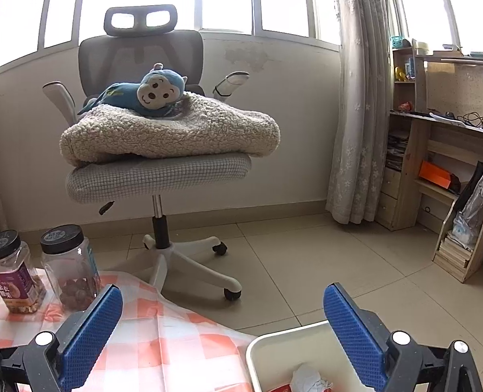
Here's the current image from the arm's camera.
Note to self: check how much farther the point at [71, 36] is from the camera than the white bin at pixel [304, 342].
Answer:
roughly 48.7cm
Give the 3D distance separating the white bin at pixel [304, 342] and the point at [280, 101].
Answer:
roughly 122.4cm
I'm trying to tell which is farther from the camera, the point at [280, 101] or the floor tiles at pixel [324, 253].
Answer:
the point at [280, 101]
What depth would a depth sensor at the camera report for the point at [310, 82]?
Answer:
roughly 132.6cm
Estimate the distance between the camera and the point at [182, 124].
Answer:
roughly 55.1cm
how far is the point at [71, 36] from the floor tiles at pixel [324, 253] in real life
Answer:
roughly 172.7cm
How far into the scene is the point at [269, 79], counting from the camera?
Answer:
roughly 126.0cm
